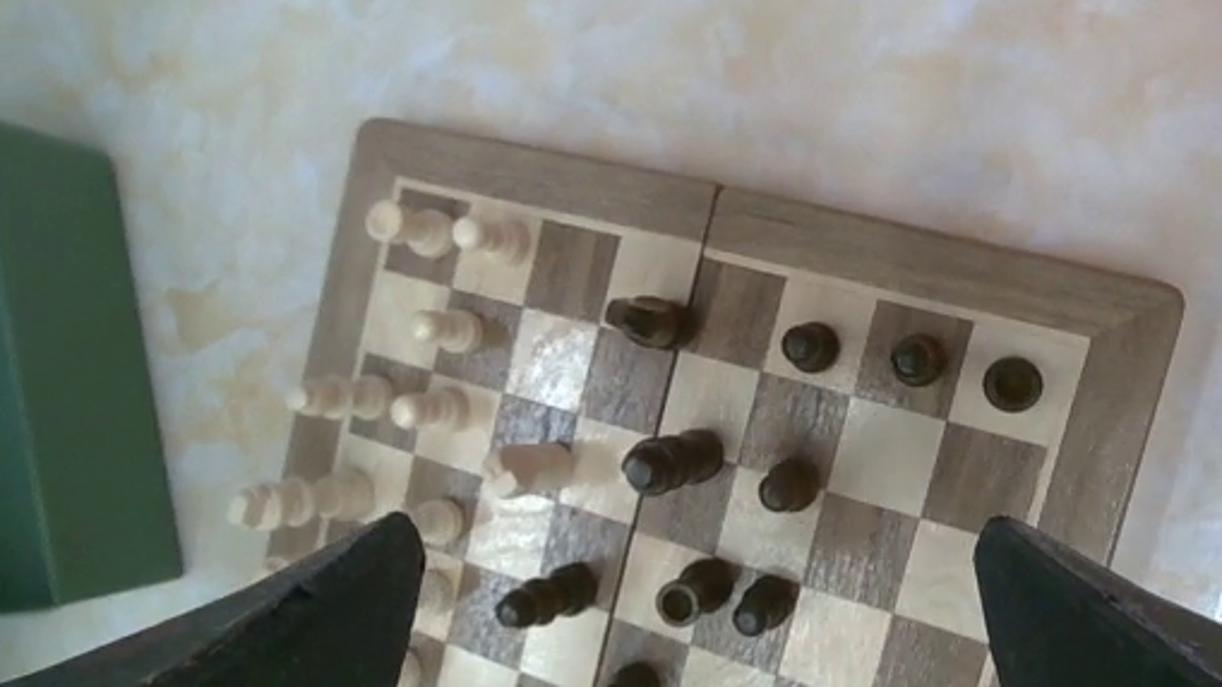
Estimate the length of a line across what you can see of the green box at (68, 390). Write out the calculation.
True size ≈ 18.9 cm
Edge pixels: (68, 142), (68, 601)
Size in the image = 601 - 142 = 459 px
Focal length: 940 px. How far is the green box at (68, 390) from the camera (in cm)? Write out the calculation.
Depth = focal length · true size / size in the image = 940 · 18.9 / 459 = 38.7 cm
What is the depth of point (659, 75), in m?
0.335
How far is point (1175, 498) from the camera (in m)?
0.288
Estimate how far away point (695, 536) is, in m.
0.306
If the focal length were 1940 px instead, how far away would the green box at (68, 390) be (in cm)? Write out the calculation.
Depth = focal length · true size / size in the image = 1940 · 18.9 / 459 = 79.9 cm
